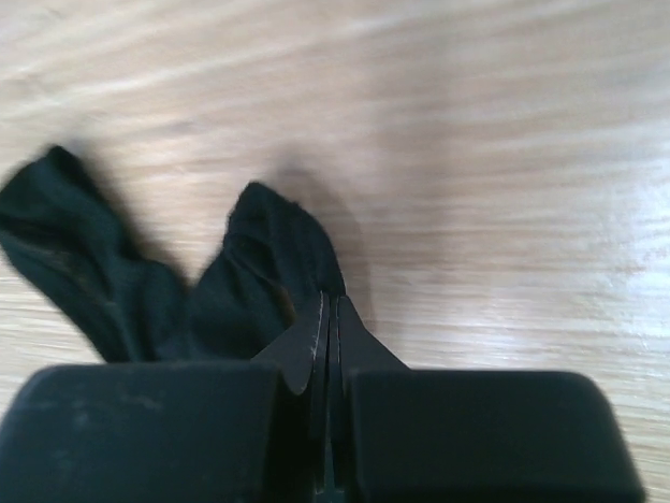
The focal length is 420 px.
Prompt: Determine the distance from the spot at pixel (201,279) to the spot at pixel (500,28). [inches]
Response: approximately 6.1 inches

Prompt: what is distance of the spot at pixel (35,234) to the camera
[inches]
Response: approximately 8.1 inches

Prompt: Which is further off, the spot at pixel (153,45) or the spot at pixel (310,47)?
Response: the spot at pixel (153,45)

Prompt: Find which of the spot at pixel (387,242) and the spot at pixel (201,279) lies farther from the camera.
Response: the spot at pixel (201,279)

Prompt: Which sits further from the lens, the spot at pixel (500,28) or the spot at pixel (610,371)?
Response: the spot at pixel (610,371)

